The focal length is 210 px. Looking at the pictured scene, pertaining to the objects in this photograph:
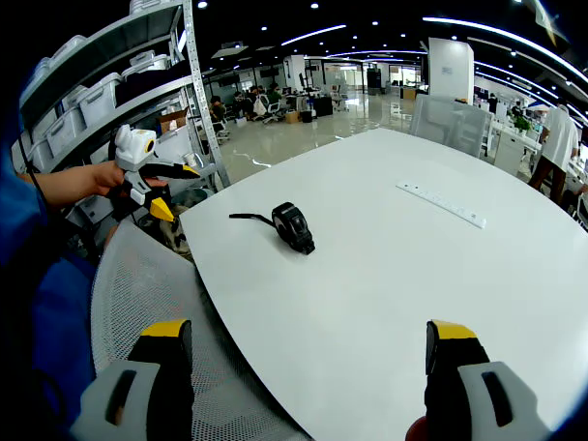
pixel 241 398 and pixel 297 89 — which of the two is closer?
pixel 241 398

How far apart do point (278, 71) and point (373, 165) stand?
6.94m

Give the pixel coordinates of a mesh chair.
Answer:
(159, 290)

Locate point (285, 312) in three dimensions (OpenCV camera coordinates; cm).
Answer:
(-1.5, 15.4, 32.0)

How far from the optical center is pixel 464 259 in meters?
0.32

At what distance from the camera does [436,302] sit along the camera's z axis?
272 millimetres

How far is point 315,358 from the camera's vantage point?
0.822 feet

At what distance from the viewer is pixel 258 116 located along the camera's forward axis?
5116mm

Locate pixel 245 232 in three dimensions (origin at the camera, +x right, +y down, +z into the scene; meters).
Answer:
(-0.122, 0.030, 0.503)

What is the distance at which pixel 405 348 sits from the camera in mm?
229

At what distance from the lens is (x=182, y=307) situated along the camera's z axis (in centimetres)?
30.3

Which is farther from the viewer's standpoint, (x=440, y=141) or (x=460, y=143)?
(x=440, y=141)

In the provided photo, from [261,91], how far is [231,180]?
4.07 m

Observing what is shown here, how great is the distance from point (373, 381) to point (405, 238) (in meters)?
0.30

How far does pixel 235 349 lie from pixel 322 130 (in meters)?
4.10

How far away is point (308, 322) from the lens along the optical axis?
299 mm

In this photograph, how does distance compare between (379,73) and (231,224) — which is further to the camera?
(379,73)

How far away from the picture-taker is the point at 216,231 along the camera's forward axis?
528mm
